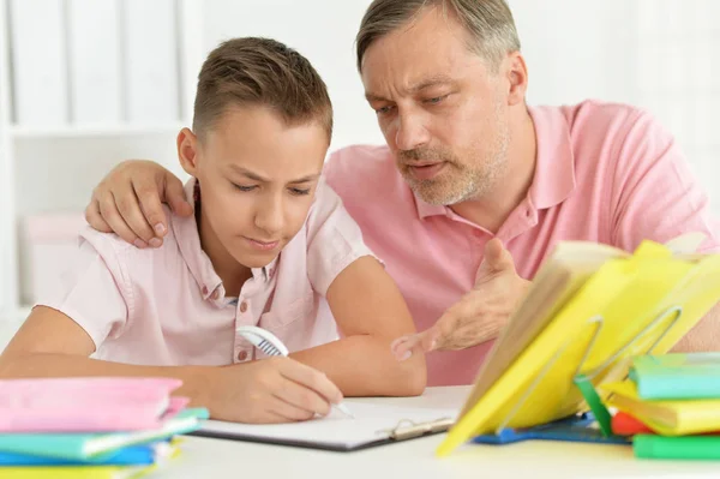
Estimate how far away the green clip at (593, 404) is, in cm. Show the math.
Opposite edges: (578, 374), (612, 434)
Actual size ≈ 5.1 cm
Apparent size = √((612 − 578)² + (434 − 374)²) = 69 px
Focal length ≈ 1680 px
Depth = focal length × actual size ÷ apparent size = 1680 × 5.1 ÷ 69 = 124.2 cm
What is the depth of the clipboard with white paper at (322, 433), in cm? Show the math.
Opposite edges: (198, 428), (450, 428)
Actual size ≈ 19.2 cm
Apparent size = 450 − 198 = 252 px
Depth = focal length × actual size ÷ apparent size = 1680 × 19.2 ÷ 252 = 128.0 cm
